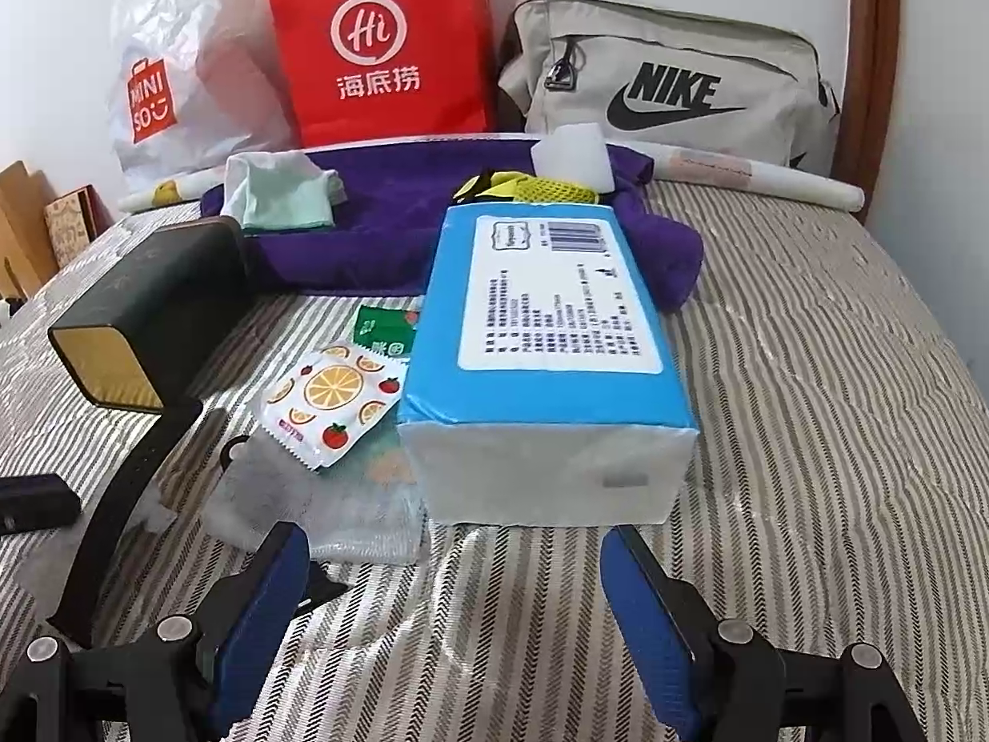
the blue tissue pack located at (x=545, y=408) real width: 8.3 cm
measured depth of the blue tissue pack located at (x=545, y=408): 13.5 cm
